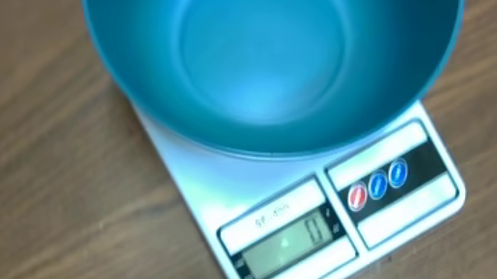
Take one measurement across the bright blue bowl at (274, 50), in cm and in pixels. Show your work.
Physical span ≈ 14.7 cm
Edge pixels: (100, 54), (447, 54)
Span in the image = 447 - 100 = 347 px
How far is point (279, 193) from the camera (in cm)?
26.2
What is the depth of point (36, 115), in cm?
28.7
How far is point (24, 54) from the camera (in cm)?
29.3
